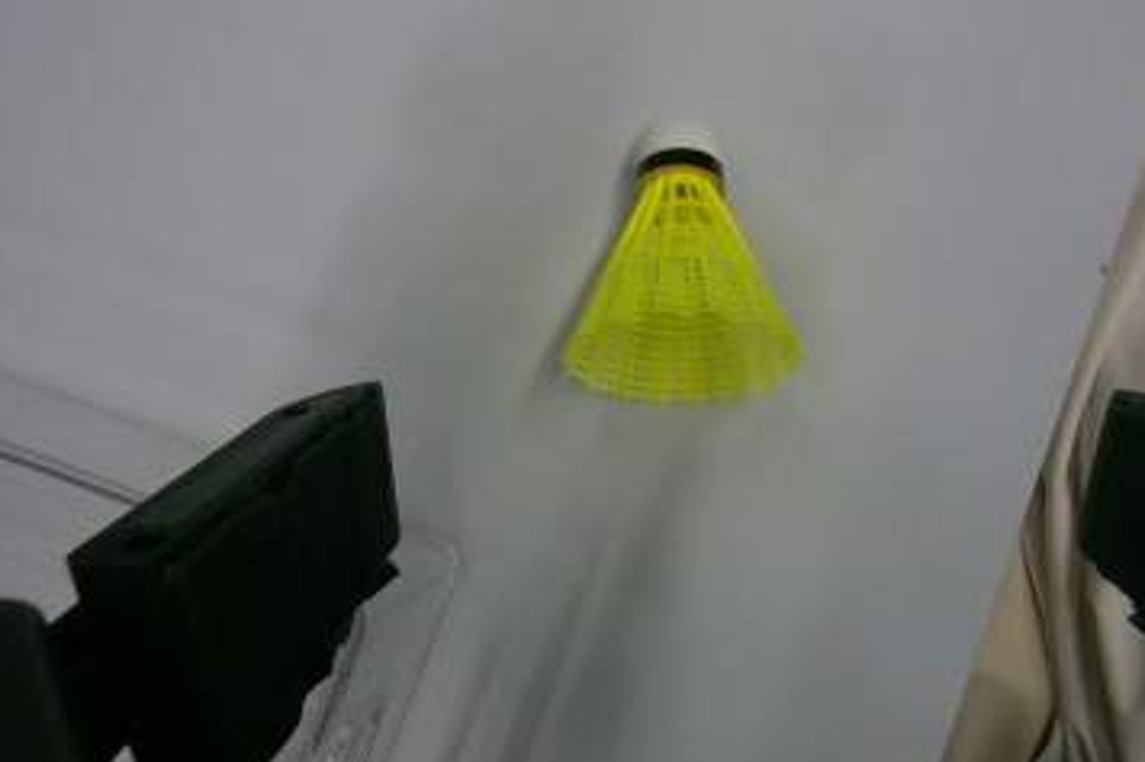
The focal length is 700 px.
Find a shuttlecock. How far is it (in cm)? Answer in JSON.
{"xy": [683, 290], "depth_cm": 18.0}
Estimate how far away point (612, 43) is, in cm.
22.5
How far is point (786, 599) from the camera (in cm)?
21.6
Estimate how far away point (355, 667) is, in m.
0.211
